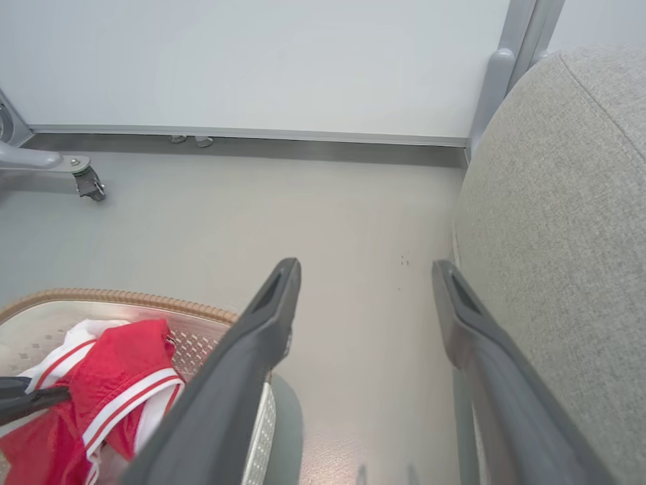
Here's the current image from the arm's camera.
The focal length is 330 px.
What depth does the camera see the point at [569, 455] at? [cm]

Approximately 5 centimetres

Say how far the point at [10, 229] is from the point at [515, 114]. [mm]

Approximately 850 millimetres

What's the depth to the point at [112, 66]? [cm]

Approximately 61 centimetres

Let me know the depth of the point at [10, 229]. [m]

Approximately 0.65 metres

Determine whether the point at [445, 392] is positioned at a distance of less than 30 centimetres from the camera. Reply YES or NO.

NO

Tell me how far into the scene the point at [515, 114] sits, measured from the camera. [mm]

Approximately 269 millimetres

